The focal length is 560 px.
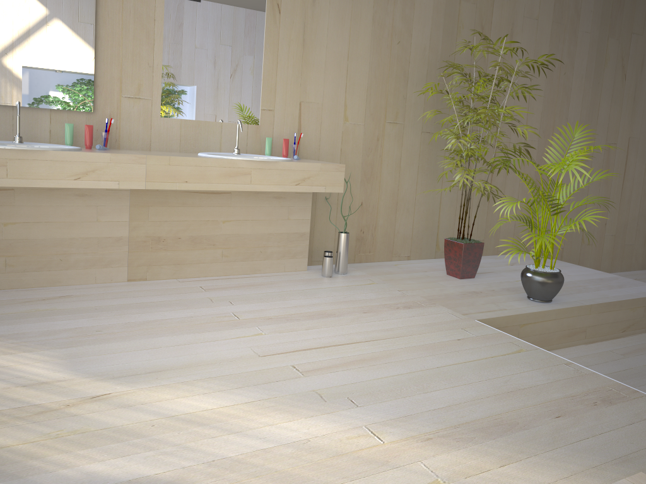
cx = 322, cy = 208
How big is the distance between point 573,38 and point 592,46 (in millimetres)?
288

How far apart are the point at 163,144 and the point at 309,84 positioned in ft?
3.56

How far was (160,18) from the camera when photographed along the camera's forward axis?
331 centimetres

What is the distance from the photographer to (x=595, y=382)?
2318 mm

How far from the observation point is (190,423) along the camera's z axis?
1.76 m

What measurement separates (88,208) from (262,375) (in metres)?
1.60

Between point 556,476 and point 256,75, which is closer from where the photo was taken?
point 556,476

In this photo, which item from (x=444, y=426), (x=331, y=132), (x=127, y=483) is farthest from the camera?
(x=331, y=132)

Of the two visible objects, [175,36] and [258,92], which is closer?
[175,36]

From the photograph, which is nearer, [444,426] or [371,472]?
[371,472]

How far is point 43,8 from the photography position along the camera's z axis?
2988 millimetres

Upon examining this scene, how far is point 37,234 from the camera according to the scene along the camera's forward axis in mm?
3028

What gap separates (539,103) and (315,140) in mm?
2309

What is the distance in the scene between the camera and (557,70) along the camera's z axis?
200 inches

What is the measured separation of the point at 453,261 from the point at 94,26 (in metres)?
2.76

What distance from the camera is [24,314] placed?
263cm

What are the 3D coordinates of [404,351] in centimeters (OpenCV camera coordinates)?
(36, 64, 250)

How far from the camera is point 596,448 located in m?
1.79

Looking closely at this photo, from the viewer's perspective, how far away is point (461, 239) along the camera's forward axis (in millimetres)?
4036

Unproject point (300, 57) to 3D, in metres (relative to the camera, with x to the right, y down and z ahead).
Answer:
(-0.15, -1.03, 3.79)

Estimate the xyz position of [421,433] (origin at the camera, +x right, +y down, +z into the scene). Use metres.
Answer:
(0.32, 0.73, 1.80)

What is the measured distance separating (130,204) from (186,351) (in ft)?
4.05

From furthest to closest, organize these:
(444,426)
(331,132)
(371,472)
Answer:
(331,132)
(444,426)
(371,472)
